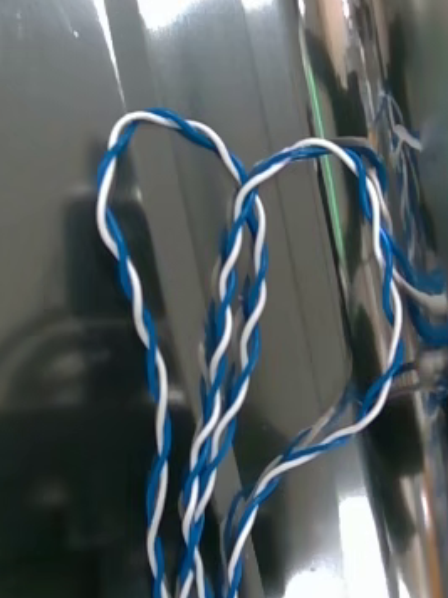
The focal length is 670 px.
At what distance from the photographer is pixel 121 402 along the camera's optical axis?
0.110m

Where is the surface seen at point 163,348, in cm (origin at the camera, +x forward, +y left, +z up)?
(11.0, 1.0, -0.8)

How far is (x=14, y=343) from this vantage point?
10.7 centimetres

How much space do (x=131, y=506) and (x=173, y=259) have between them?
4.3 centimetres

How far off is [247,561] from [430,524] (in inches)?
1.31

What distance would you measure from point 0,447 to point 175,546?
3.4 centimetres

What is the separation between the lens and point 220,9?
4.18 inches

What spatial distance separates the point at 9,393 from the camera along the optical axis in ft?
0.352

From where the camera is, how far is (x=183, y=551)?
0.371 feet

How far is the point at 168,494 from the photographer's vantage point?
11.2 cm

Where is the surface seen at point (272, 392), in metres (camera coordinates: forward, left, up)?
(0.114, -0.008, -0.016)

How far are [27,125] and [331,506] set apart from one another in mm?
82

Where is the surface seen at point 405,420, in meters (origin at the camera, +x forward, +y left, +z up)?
(0.114, -0.031, -0.021)

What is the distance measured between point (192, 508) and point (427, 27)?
0.084 m

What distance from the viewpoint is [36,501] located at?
0.110 metres

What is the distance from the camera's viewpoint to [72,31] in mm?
103

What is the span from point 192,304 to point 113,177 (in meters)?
0.024

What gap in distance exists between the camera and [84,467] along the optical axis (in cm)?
11.0
